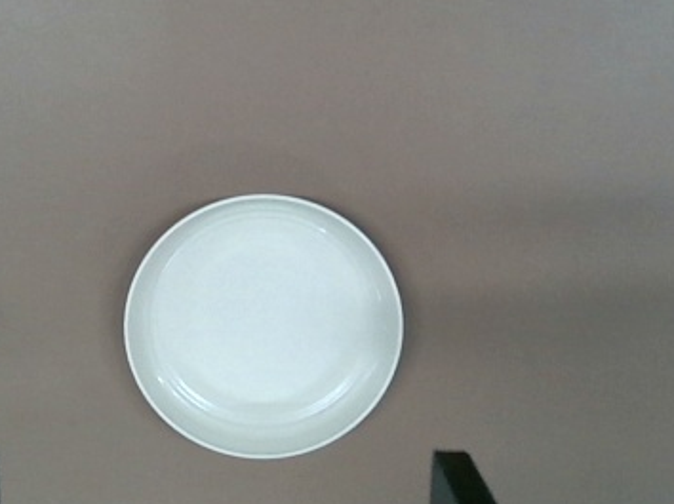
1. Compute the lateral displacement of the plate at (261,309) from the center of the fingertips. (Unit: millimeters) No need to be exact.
9mm right
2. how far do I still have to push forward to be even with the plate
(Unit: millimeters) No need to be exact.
373mm
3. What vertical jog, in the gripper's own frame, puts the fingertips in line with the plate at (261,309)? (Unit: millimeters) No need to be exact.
65mm down
